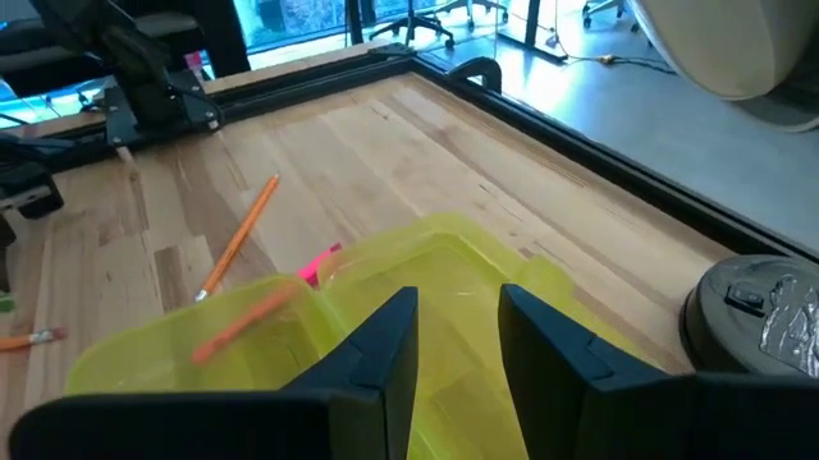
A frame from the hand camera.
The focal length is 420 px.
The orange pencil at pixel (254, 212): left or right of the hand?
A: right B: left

B: left

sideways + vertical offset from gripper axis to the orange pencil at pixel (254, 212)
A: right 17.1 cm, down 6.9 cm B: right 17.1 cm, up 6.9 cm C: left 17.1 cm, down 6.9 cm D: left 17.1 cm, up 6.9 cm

C: left 17.1 cm, down 6.9 cm

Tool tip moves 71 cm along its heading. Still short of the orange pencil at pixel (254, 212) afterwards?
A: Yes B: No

B: No

